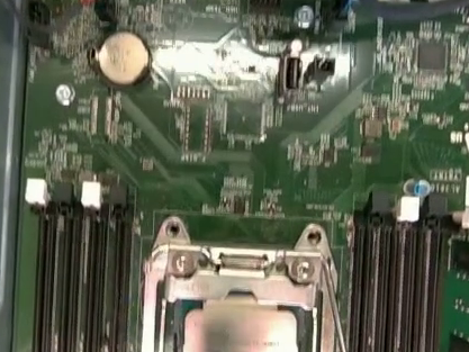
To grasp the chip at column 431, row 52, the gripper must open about eleven millimetres.
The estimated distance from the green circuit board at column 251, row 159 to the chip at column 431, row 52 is eighty-four millimetres.
